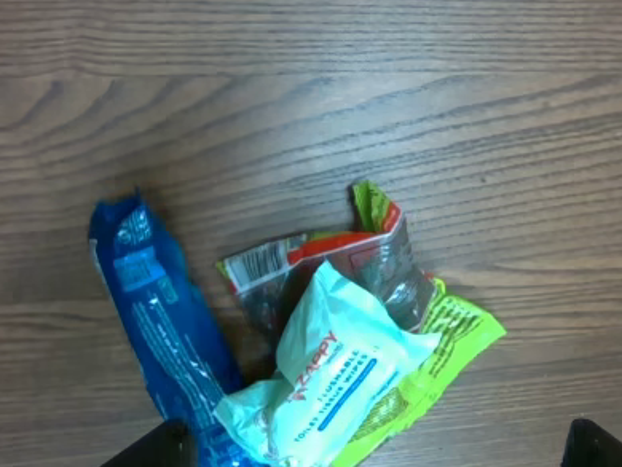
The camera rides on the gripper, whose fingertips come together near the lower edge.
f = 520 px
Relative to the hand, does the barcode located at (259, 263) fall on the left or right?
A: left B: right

A

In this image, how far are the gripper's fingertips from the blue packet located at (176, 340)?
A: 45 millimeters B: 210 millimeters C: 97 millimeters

B

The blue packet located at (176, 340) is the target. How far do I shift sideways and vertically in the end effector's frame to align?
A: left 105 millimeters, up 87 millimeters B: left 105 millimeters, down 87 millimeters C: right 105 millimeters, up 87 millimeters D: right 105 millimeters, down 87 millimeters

B

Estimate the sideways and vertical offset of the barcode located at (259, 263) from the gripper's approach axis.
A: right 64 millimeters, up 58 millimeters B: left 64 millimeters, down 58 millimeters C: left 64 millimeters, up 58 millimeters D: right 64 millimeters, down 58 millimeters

B

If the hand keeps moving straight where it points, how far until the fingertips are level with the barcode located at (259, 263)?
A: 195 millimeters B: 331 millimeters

A

